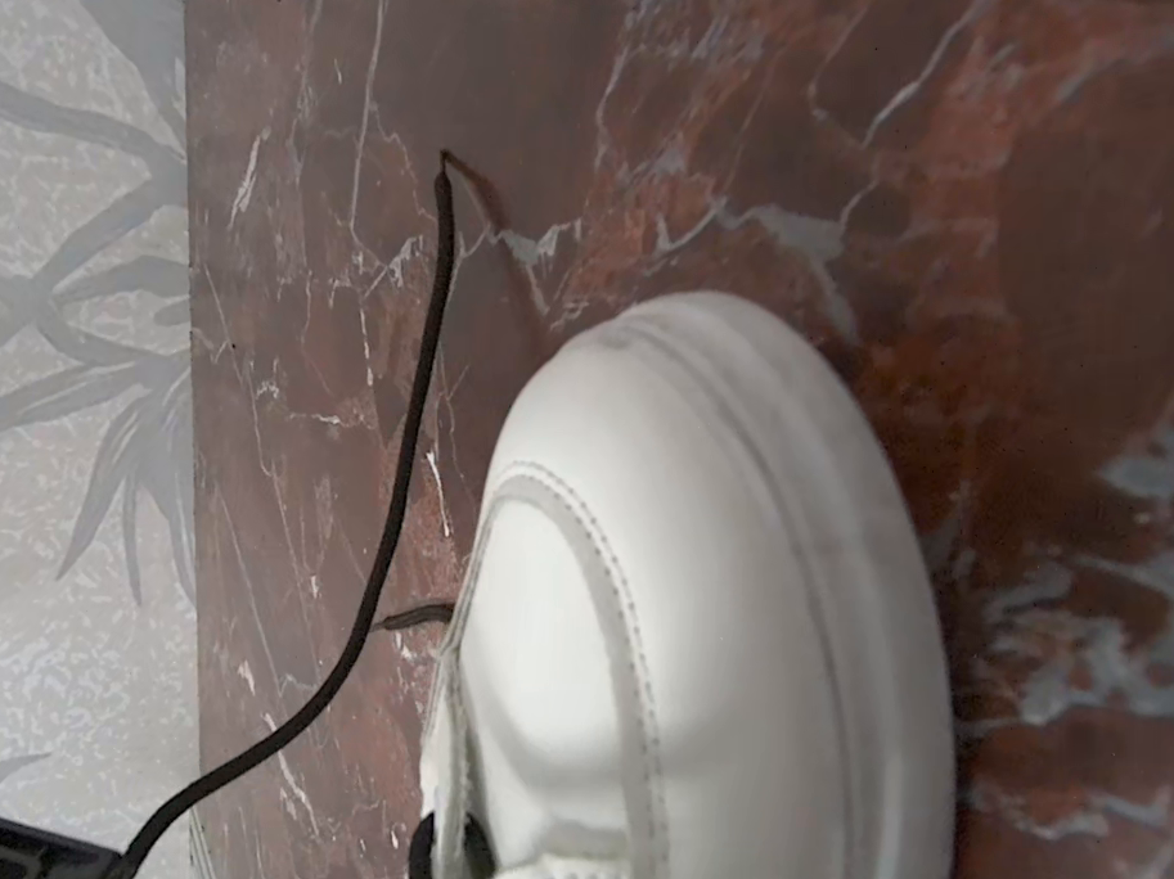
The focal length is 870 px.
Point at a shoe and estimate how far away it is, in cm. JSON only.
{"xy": [692, 725], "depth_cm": 10.2}
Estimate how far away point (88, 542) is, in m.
0.775
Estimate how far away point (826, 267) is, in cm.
13.1
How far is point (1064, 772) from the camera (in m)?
0.104
